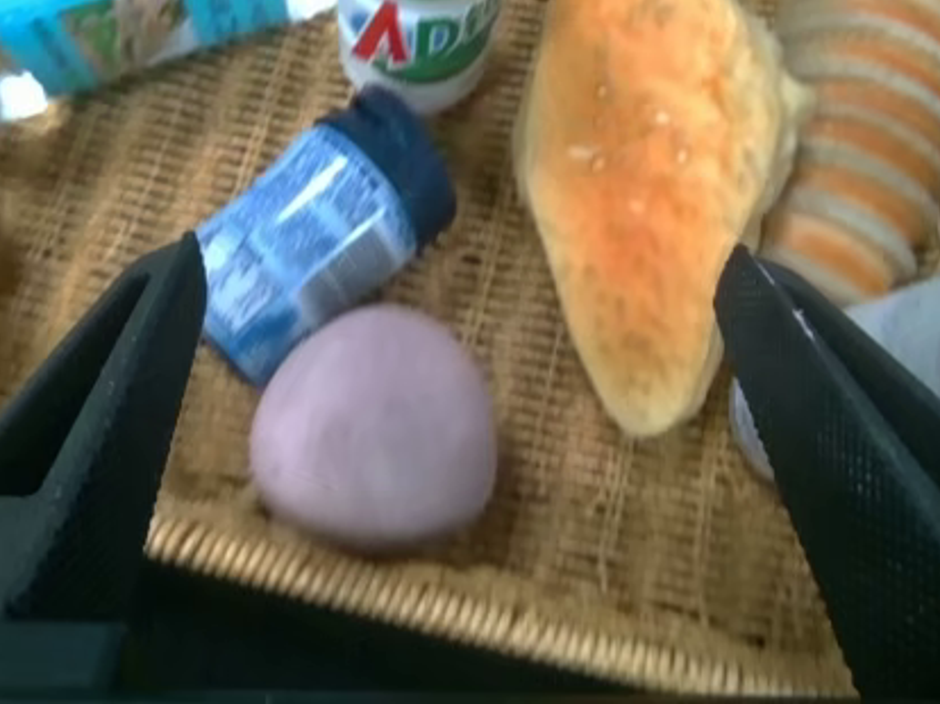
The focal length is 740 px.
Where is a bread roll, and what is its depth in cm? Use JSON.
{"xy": [666, 105], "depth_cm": 19.9}
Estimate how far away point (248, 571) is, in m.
0.160
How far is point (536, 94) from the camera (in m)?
0.214
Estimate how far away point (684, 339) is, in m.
0.196
